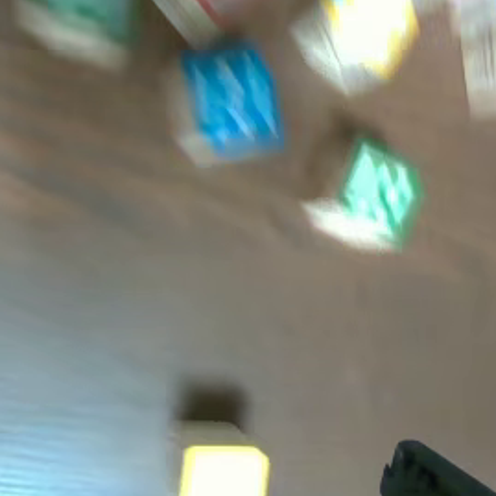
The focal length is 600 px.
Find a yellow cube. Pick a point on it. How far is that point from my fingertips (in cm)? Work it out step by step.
Where the fingertips would meet: pixel (164, 477), depth ≈ 9.5 cm
Yellow cube: pixel (225, 469), depth ≈ 22.4 cm
Forward = object depth − fingertip depth = 22.4 − 9.5 = 12.9 cm
Right of the fingertips ≈ 2.2 cm
Down from the fingertips ≈ 4.3 cm
Total distance = √(forward² + right² + down²) = √(12.9² + 2.2² + 4.3²) = 13.8 cm
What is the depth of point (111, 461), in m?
0.246
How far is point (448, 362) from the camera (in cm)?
28.1
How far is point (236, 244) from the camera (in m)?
0.253
